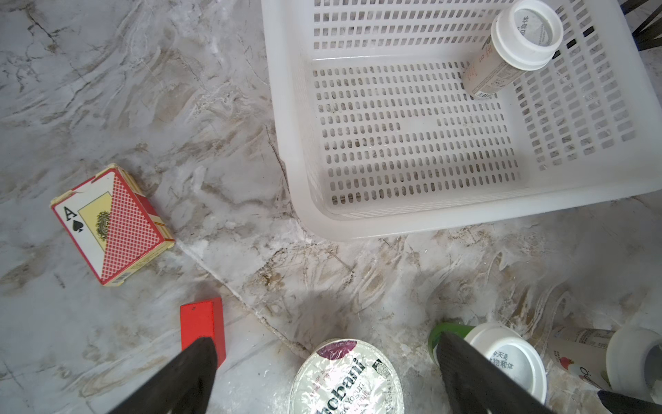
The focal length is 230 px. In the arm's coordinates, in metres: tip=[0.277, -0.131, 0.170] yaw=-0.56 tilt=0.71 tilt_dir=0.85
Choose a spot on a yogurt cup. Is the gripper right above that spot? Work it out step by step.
Yogurt cup: pixel (345, 381)
Spot straight below the gripper: (307, 299)
Gap right in the picture ≈ 0.029 m
Gap up in the picture ≈ -0.054 m
Picture right, in the arm's axes = (cos(yaw), sin(yaw)) = (cos(-0.56), sin(-0.56)) = (0.847, -0.531)
Picture up, in the arm's axes = (-sin(yaw), cos(yaw)) = (0.531, 0.847)
Move = gap right * picture right + gap up * picture up = 0.029 * (0.847, -0.531) + (-0.054) * (0.531, 0.847) = (-0.004, -0.061) m
Goal = tip + move = (0.277, -0.131) + (-0.004, -0.061) = (0.273, -0.192) m
Distance to move = sqrt((-0.004)^2 + (-0.061)^2) = 0.061 m
Lined up (within 0.02 m)? 0.061 >= 0.02, so no
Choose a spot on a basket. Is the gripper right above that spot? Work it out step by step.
Basket: pixel (403, 157)
Spot straight below the gripper: (307, 299)
Gap right in the picture ≈ 0.112 m
Gap up in the picture ≈ 0.154 m
Picture right, in the arm's axes = (cos(yaw), sin(yaw)) = (cos(-0.56), sin(-0.56)) = (0.847, -0.531)
Picture up, in the arm's axes = (-sin(yaw), cos(yaw)) = (0.531, 0.847)
Move = gap right * picture right + gap up * picture up = 0.112 * (0.847, -0.531) + 0.154 * (0.531, 0.847) = (0.177, 0.071) m
Goal = tip + move = (0.277, -0.131) + (0.177, 0.071) = (0.454, -0.060) m
Distance to move = sqrt(0.177^2 + 0.071^2) = 0.191 m
Lined up (within 0.02 m)? 0.191 >= 0.02, so no
